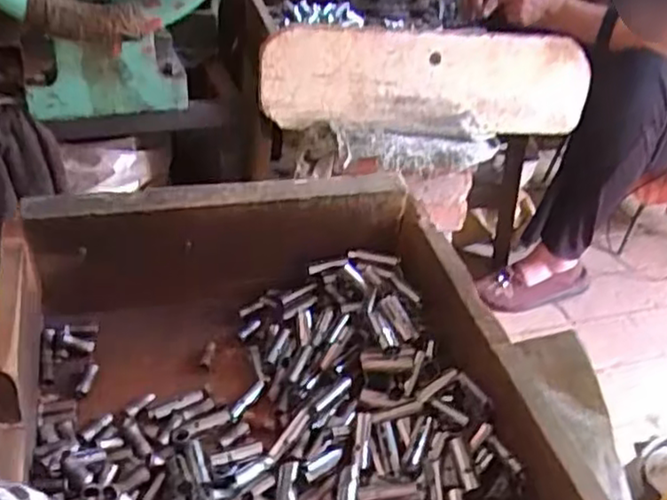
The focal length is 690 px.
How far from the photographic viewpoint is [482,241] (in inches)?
54.65

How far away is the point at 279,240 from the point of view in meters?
0.574

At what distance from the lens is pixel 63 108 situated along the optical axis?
0.935m

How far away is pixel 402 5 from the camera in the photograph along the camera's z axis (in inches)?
57.61

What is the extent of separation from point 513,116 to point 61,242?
0.753m

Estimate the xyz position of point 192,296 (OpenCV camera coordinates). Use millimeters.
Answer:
(-120, 39, 587)

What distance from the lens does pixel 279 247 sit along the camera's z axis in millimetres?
579

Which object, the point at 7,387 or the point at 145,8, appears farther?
the point at 145,8

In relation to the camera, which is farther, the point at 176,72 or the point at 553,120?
the point at 553,120

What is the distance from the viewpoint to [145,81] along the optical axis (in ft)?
3.131

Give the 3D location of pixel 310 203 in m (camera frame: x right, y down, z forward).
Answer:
(-0.018, -0.038, 0.558)

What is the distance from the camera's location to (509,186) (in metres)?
1.354

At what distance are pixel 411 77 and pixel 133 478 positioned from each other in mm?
725

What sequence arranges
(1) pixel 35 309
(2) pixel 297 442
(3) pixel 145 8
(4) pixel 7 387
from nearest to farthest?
1. (4) pixel 7 387
2. (2) pixel 297 442
3. (1) pixel 35 309
4. (3) pixel 145 8

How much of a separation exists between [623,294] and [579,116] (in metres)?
0.439

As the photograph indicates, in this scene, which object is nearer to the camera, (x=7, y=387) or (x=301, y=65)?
(x=7, y=387)

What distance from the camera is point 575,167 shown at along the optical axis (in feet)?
3.871

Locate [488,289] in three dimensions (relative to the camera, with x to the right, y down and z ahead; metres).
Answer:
(0.291, 0.074, 1.294)

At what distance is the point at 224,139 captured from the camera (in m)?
1.038

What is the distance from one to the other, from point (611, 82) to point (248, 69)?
60.5 cm

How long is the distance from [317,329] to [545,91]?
67.0 cm

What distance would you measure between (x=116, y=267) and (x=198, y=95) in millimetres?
582

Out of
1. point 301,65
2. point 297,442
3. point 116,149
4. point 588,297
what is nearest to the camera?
point 297,442
